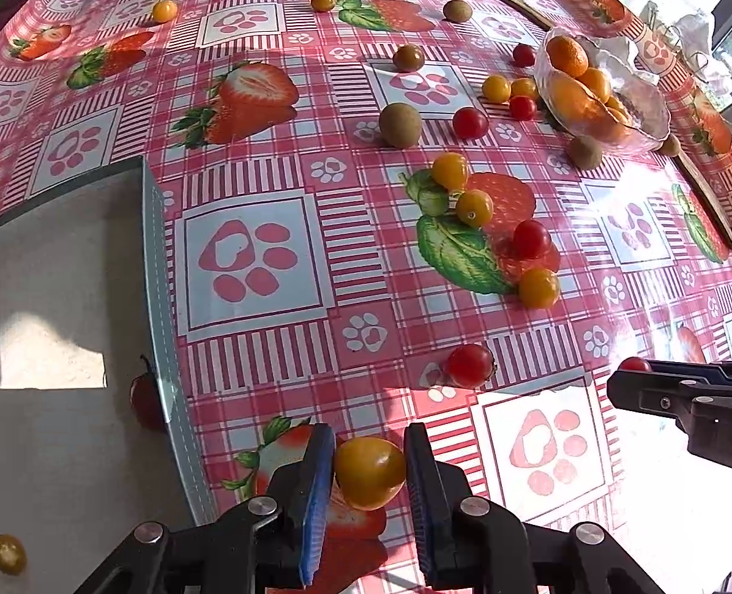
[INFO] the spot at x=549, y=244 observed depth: 186 millimeters.
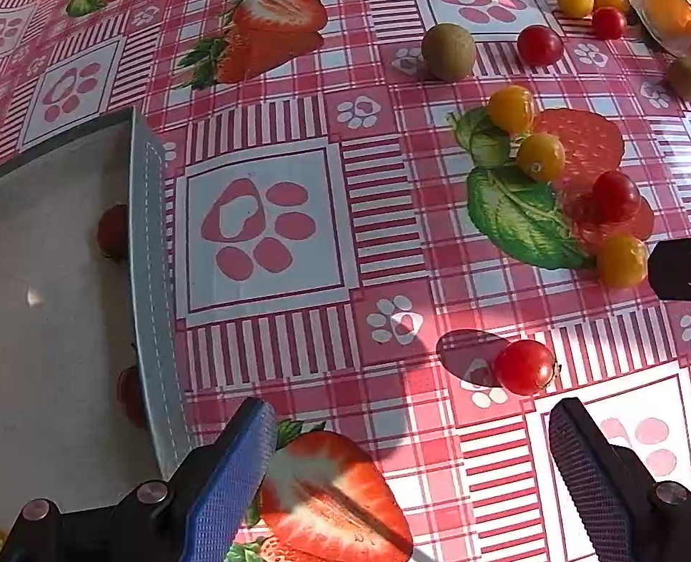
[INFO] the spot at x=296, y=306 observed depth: 167 millimeters.
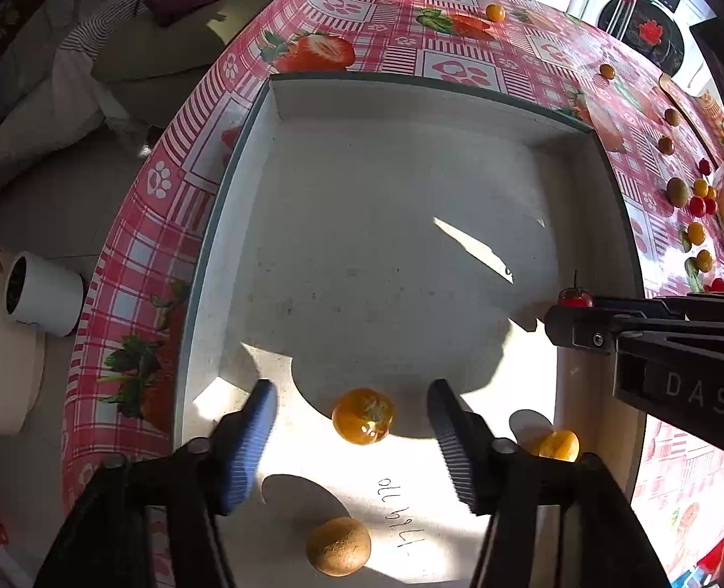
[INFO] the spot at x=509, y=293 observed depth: 143 millimeters.
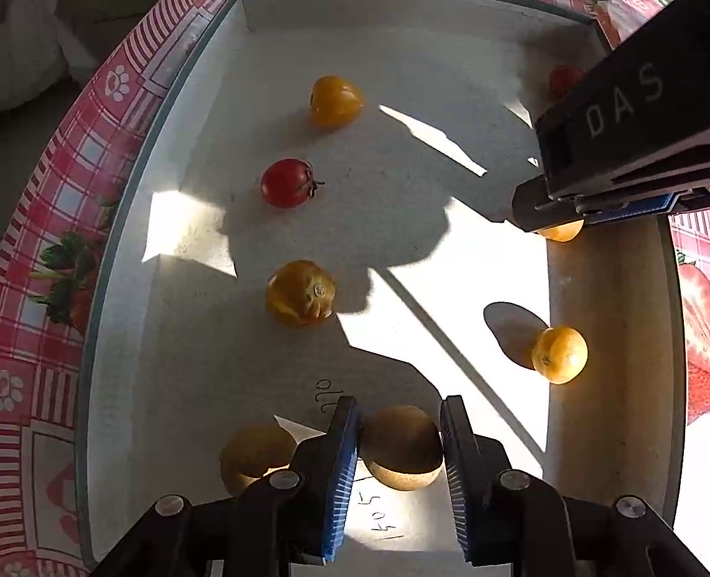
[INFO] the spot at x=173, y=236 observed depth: 160 millimeters.
